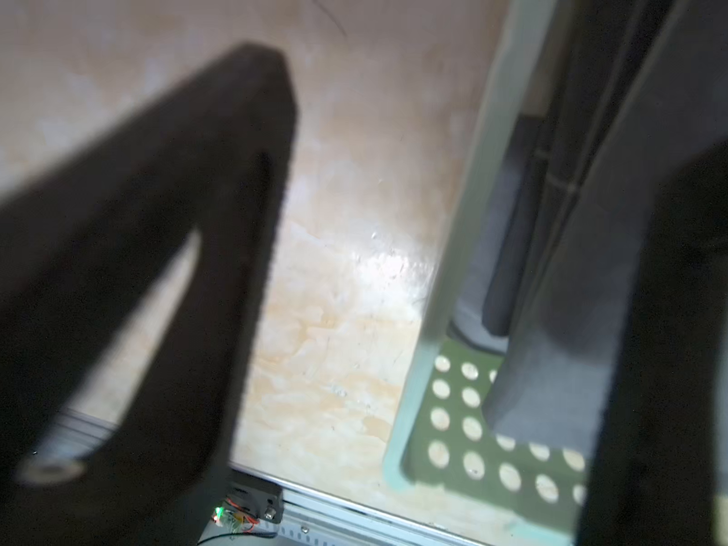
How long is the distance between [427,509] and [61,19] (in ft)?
1.507

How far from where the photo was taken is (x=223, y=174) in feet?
0.208

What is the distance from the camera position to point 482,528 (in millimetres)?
334

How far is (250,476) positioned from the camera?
34.6 centimetres

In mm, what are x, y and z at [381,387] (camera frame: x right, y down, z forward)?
(14, 83, 238)

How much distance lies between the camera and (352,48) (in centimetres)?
13.7

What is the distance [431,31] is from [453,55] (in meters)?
0.014

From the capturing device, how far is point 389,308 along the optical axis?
20.1 centimetres

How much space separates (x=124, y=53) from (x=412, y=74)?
0.489 ft

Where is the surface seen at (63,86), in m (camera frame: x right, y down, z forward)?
(-0.168, -0.098, 0.168)

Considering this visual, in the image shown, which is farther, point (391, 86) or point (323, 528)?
point (323, 528)

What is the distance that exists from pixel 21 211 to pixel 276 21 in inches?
5.34

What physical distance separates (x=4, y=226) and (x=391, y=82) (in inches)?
5.59

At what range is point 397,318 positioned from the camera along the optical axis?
8.02 inches

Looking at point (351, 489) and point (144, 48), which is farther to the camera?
point (351, 489)

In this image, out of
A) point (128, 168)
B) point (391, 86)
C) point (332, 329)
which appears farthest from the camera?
point (332, 329)

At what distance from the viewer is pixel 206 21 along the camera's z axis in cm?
14.2

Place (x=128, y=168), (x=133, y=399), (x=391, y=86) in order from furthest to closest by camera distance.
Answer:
(x=391, y=86) > (x=133, y=399) > (x=128, y=168)

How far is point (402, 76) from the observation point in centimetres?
14.1

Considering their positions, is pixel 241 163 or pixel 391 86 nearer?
pixel 241 163

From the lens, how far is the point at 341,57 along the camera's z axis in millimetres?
139

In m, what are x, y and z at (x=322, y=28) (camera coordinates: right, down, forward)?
(-0.018, -0.103, 0.135)

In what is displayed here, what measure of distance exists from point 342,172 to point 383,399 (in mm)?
166
